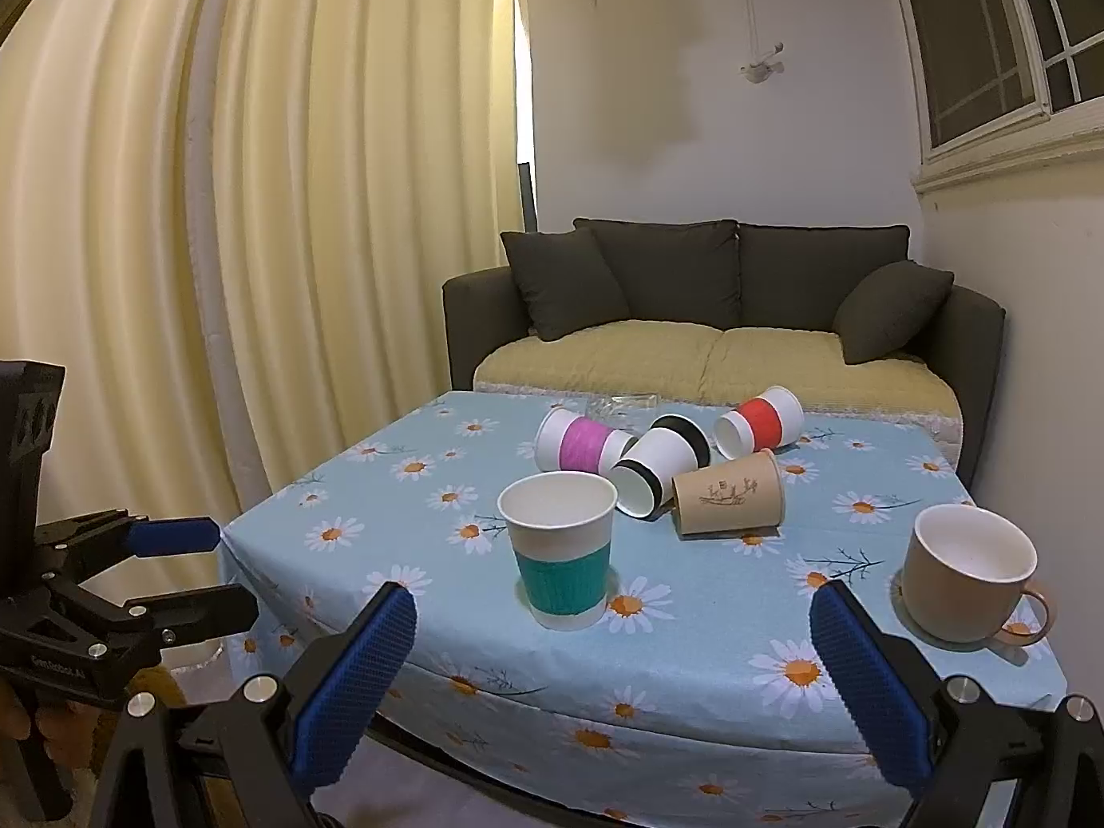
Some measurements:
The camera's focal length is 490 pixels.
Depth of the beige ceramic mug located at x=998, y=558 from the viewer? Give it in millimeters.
Somewhere near 257 mm.
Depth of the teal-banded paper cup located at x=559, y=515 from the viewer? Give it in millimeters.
Somewhere near 304 mm.
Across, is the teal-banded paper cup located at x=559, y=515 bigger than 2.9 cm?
yep
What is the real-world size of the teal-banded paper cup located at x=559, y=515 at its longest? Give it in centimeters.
10.6 cm end to end.
